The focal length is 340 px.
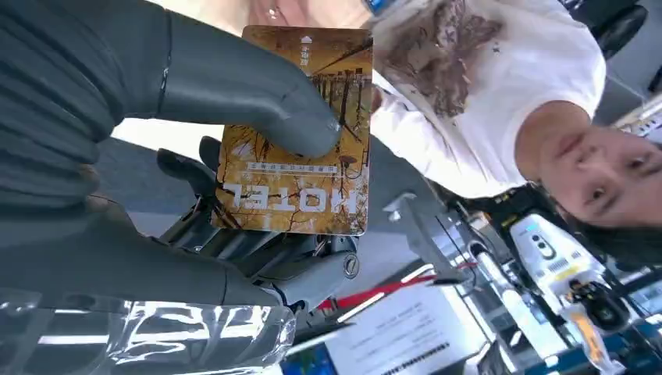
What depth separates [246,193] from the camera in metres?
0.121

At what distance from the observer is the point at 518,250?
1537 mm

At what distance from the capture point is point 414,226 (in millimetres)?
3198

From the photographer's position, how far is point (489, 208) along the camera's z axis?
1.785 metres

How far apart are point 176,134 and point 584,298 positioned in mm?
1701

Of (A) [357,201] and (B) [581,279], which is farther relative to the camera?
(B) [581,279]

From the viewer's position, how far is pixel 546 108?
59.3 cm

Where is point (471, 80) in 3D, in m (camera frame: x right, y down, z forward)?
(0.276, -0.214, 0.661)

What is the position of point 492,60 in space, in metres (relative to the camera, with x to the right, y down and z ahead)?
(0.306, -0.245, 0.635)

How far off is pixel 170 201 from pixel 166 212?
95 millimetres

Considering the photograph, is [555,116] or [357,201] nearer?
[357,201]

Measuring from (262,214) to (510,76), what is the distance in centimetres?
65.6

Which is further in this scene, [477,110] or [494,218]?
[494,218]

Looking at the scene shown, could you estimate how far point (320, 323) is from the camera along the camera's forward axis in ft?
4.374

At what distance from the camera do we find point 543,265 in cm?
145.9

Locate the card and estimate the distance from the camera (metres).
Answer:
(303, 181), 0.120 metres

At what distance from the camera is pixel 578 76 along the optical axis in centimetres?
58.8

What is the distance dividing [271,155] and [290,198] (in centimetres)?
1.7
